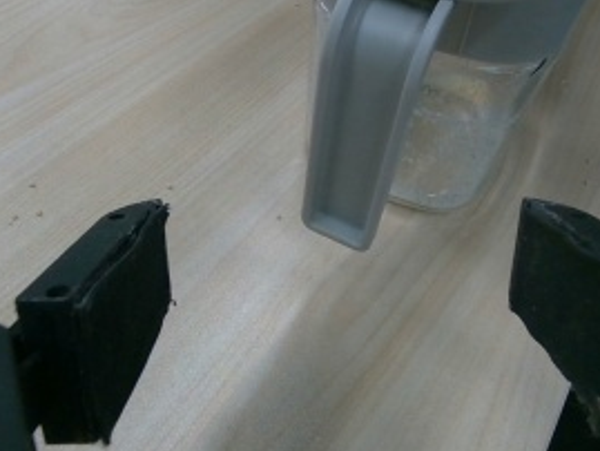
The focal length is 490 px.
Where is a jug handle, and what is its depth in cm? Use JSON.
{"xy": [386, 21], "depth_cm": 10.4}
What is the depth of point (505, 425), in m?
0.136
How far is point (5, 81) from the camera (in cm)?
21.4
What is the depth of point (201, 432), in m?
0.132
